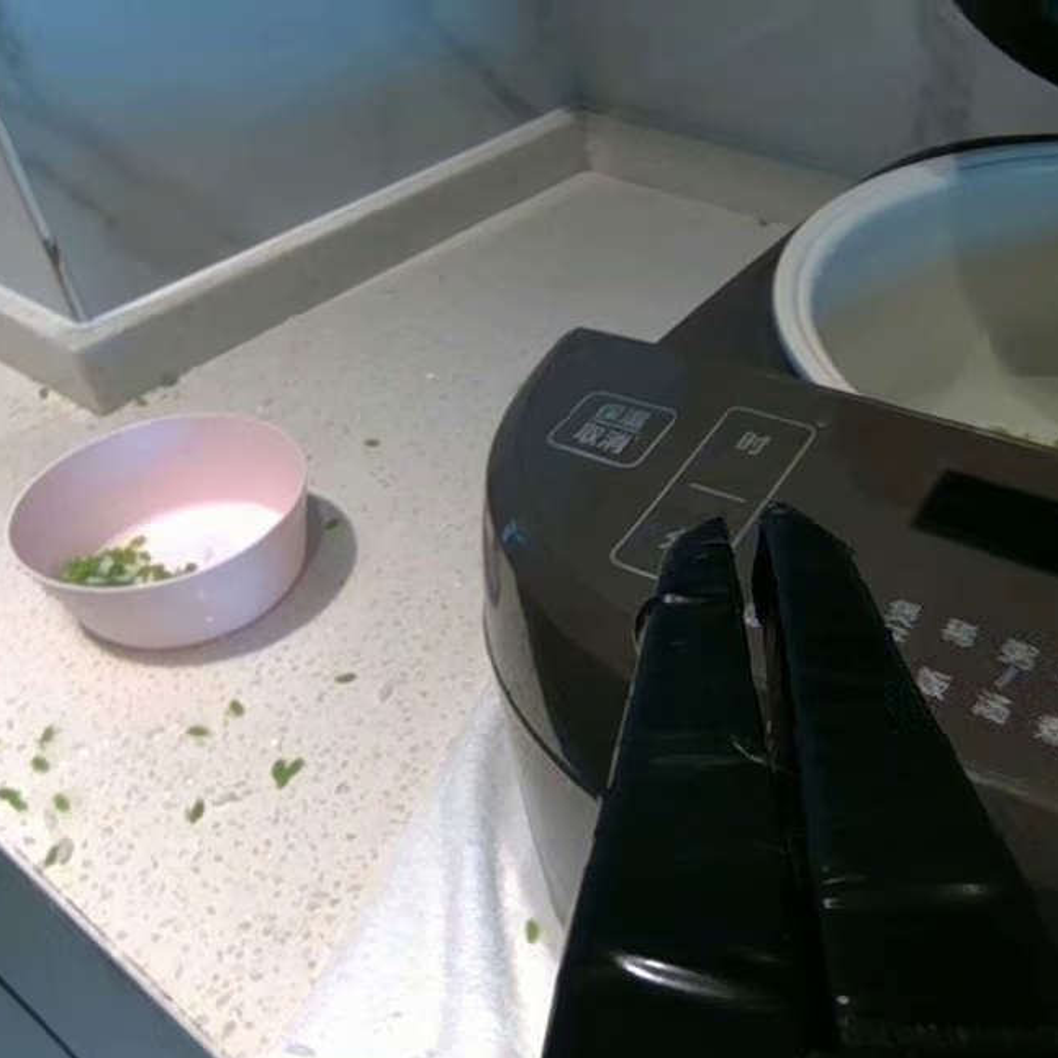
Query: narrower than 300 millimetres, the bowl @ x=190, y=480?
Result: yes
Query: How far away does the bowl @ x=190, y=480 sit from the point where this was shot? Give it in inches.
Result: Estimated at 19.2 inches.
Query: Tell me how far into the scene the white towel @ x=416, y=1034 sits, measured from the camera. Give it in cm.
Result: Close to 31.2 centimetres.
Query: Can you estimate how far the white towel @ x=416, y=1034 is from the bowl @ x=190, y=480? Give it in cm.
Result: Somewhere around 29.7 centimetres.
